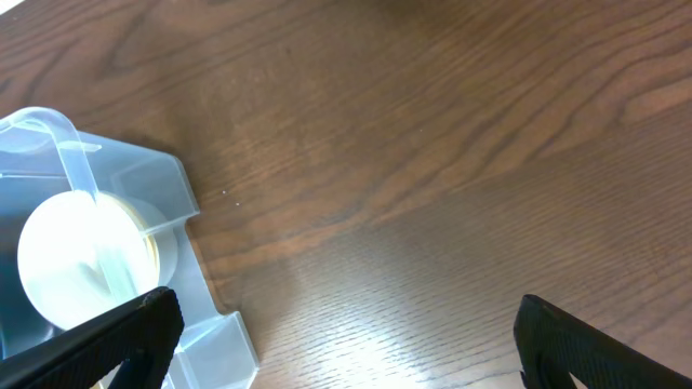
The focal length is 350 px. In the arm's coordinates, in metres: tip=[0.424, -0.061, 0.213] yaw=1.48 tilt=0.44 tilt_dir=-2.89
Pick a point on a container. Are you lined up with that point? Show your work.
Container: at (147, 185)
Spot straight below the gripper: (382, 227)
Error right in the image ≈ -0.212 m
Error up in the image ≈ 0.038 m
Image right, in the arm's axes = (cos(yaw), sin(yaw)) = (cos(1.48), sin(1.48)) = (0.091, 0.996)
Image up, in the arm's axes = (-sin(yaw), cos(yaw)) = (-0.996, 0.091)
Move = error right × image right + error up × image up = -0.212 × (0.091, 0.996) + 0.038 × (-0.996, 0.091) = (-0.057, -0.208) m
Target = tip + move = (0.424, -0.061) + (-0.057, -0.208) = (0.367, -0.269) m
Length of the move = √((-0.057)² + (-0.208)²) = 0.216 m
Lined up (within 0.02 m)? 0.216 ≥ 0.02, so no
